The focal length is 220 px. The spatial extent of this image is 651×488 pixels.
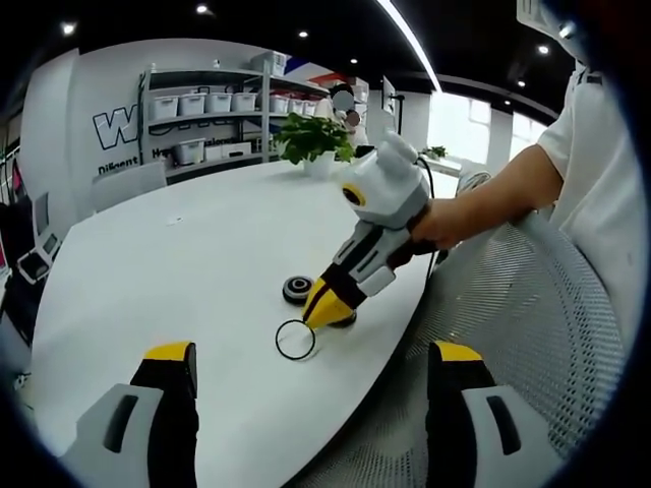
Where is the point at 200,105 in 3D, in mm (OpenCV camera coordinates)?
(-1223, -1444, 1560)

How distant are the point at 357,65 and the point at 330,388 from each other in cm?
550.7

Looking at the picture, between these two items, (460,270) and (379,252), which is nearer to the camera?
(379,252)

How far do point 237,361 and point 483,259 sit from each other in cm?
33.3

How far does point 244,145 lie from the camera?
236.1 centimetres

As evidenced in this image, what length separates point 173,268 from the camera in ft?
1.05

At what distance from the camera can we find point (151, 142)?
5.480 ft

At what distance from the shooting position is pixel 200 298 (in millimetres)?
267

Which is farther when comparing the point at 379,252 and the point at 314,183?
the point at 314,183

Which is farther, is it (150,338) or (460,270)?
(460,270)

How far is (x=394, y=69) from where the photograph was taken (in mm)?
3497

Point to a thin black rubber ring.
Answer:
(279, 341)

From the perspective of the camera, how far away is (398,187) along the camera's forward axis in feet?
0.57

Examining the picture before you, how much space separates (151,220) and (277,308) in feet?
1.84

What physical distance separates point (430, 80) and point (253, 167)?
16.842 feet

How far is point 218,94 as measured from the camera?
1620mm

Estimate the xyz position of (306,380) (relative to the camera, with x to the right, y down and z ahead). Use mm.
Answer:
(-15, 130, 182)

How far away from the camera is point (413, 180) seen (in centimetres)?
17.3
